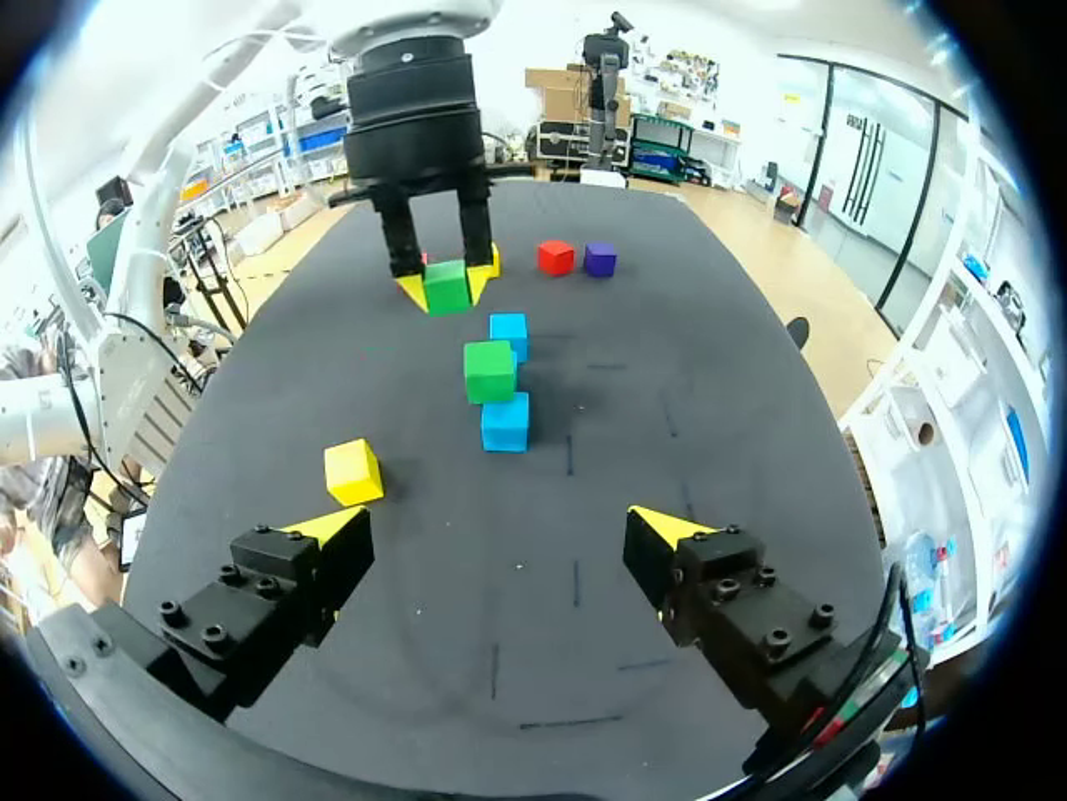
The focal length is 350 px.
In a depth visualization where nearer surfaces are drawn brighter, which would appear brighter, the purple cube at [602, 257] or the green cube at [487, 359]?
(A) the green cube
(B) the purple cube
(A)
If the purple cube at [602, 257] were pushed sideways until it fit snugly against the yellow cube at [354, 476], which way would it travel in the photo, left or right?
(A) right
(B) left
(B)
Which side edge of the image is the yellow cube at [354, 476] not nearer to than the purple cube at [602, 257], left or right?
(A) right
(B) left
(A)
